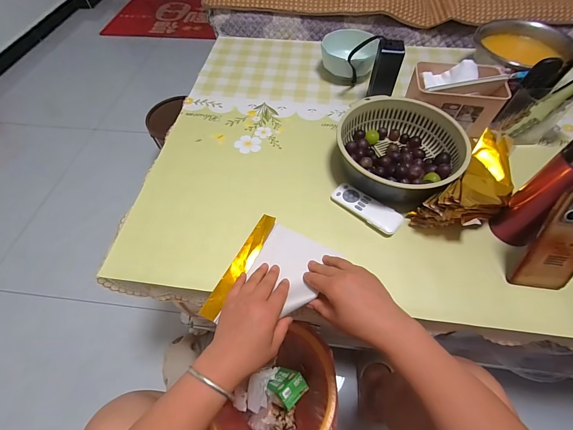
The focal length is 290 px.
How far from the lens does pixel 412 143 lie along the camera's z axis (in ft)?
1.917

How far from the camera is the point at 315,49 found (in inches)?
32.15

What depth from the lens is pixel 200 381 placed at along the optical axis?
328mm

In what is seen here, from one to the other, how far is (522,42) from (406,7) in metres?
0.601

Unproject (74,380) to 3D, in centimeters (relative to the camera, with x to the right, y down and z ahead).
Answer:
(-73.7, 57.8, 100.1)

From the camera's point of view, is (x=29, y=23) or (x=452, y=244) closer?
(x=452, y=244)

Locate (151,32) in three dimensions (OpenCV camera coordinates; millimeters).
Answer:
(-964, -1302, 2047)

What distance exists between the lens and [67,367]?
0.997 metres

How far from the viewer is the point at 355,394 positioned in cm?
79.6

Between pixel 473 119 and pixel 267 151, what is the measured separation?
0.418 metres

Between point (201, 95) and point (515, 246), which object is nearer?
point (515, 246)

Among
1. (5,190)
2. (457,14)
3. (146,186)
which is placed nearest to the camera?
(146,186)

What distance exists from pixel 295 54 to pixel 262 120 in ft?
0.928

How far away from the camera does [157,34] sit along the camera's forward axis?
2.041 metres

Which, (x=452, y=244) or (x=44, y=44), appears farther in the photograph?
(x=44, y=44)

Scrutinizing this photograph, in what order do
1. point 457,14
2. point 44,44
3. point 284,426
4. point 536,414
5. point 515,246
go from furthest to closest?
1. point 44,44
2. point 457,14
3. point 536,414
4. point 284,426
5. point 515,246

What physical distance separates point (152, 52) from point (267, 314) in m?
2.288

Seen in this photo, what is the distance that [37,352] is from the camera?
0.960m

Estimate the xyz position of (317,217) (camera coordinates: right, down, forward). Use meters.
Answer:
(0.059, 0.005, 0.550)

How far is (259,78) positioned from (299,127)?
21.4 centimetres

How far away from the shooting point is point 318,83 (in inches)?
28.86

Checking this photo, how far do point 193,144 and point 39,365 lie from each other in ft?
3.146

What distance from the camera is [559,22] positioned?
1.068m
